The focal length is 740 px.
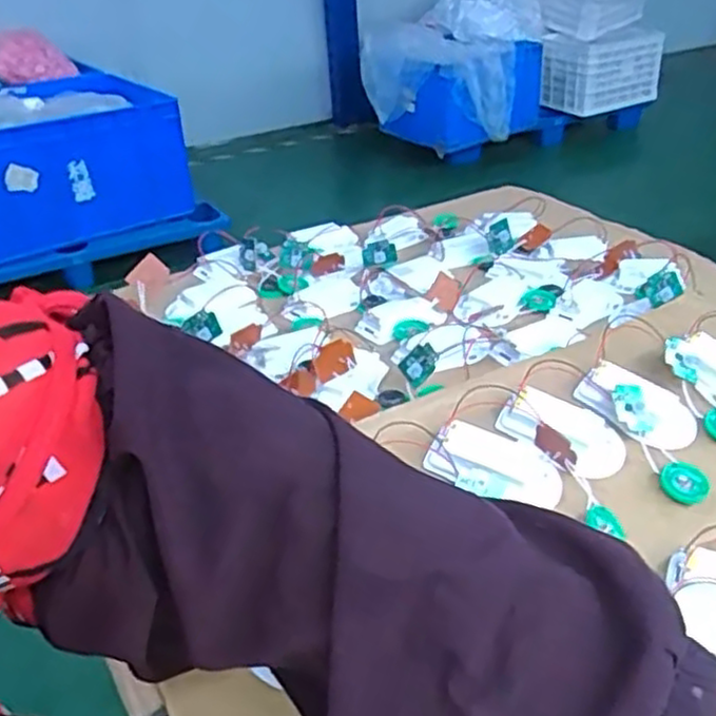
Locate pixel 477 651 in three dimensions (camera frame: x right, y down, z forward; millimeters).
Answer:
(36, 87, 218)

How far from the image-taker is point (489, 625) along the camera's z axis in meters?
0.219

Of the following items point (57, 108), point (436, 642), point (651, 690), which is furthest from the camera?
point (57, 108)

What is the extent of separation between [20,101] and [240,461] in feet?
8.041

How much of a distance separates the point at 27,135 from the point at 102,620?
2.367 metres

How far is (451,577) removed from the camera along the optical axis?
0.720ft

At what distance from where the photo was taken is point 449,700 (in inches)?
8.57

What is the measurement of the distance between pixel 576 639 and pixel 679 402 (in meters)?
0.315

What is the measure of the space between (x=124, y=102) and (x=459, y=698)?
2.391 m

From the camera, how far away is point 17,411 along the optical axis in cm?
21.5

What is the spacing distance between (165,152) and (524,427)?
2054 millimetres

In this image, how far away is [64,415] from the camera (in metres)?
0.223

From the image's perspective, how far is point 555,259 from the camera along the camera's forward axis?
0.704m

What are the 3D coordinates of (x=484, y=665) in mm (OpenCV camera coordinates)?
(38, 91, 217)

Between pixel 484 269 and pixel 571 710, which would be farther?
pixel 484 269

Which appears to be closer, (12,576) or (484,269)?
(12,576)

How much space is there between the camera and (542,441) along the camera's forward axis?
0.445 meters

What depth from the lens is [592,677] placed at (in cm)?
20.7

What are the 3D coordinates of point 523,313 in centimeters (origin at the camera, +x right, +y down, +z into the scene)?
(14.4, -3.8, 63.6)

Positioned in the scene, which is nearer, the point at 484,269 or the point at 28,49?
the point at 484,269

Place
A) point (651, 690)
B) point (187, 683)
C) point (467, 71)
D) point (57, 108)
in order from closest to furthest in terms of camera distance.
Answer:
point (651, 690)
point (187, 683)
point (57, 108)
point (467, 71)

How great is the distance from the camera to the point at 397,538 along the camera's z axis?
22.7cm

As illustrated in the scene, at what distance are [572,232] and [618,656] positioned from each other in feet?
1.902
